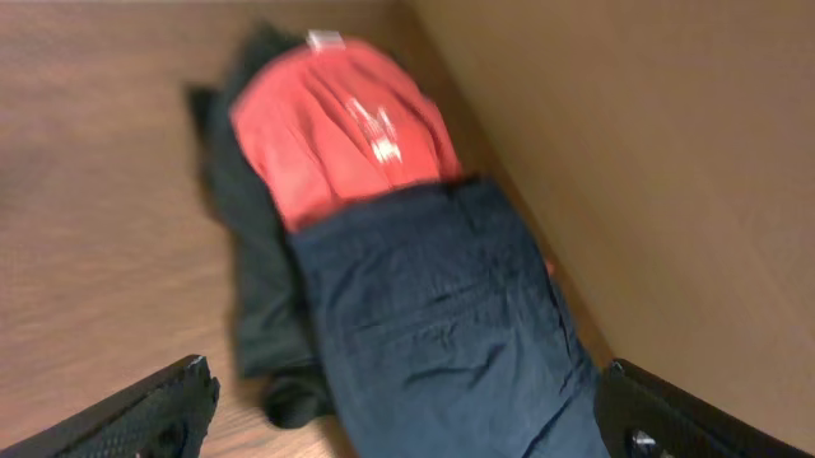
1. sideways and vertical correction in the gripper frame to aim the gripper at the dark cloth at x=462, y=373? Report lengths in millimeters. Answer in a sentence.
In the end effector's frame, pointing the fingers straight at the dark cloth at x=462, y=373 calls for a shift of 46 mm right and 171 mm down.
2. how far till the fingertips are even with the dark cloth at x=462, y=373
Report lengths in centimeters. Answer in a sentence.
Counting only the direction the gripper points, the dark cloth at x=462, y=373 is ahead of the jaw tips by 18.0 cm.
